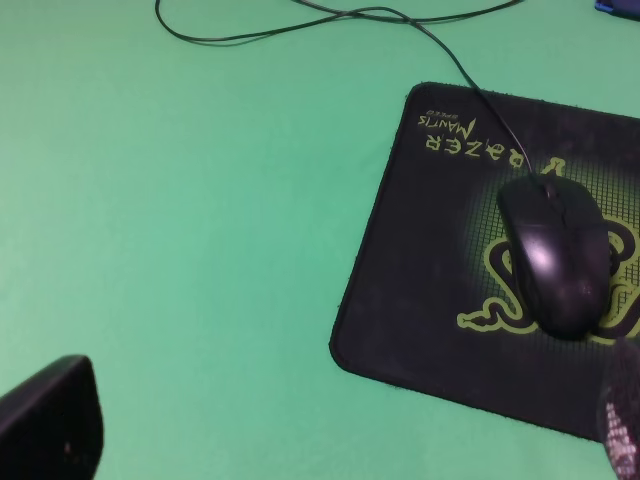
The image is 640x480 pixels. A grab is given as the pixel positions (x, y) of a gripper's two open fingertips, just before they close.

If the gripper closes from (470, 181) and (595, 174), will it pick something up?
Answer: No

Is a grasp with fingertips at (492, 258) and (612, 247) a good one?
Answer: Yes

